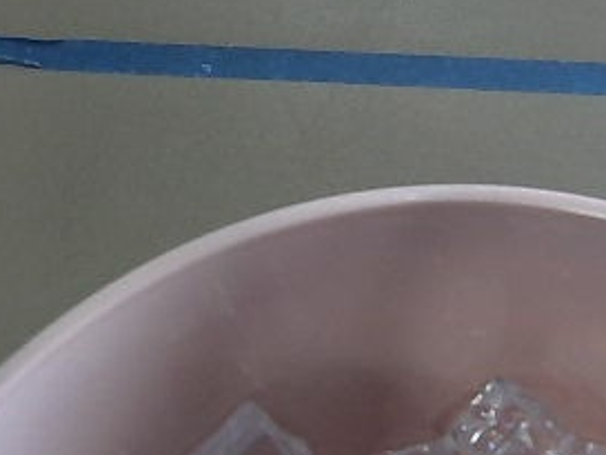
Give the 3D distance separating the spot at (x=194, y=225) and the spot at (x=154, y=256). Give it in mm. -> 13 mm
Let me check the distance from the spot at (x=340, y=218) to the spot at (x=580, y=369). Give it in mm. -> 68 mm
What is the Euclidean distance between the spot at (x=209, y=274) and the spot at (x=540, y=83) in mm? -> 152 mm
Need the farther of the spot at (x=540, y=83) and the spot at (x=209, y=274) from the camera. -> the spot at (x=540, y=83)
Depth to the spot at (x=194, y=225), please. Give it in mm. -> 272 mm
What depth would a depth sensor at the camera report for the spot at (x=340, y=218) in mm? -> 169 mm
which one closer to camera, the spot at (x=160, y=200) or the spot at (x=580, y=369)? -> the spot at (x=580, y=369)
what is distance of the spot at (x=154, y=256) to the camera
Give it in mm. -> 269 mm
